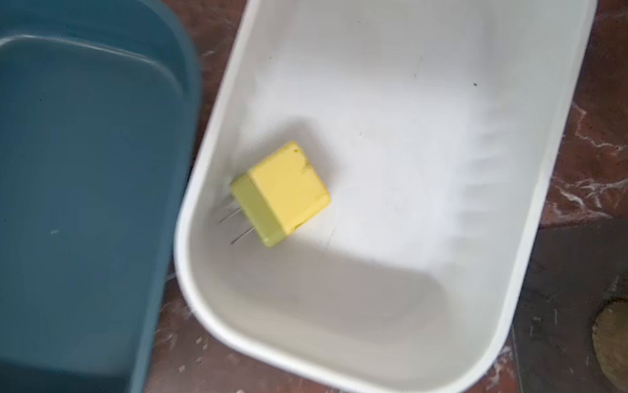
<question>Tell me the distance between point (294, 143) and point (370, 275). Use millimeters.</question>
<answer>90</answer>
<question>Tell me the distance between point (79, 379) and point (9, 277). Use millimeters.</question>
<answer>71</answer>
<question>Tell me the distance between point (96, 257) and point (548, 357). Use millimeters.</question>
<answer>281</answer>
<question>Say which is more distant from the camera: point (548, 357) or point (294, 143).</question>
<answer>point (548, 357)</answer>
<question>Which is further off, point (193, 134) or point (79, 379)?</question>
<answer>point (79, 379)</answer>
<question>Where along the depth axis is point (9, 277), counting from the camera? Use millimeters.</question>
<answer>248</answer>
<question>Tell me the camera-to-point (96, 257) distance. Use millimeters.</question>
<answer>255</answer>
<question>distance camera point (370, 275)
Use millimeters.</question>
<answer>280</answer>
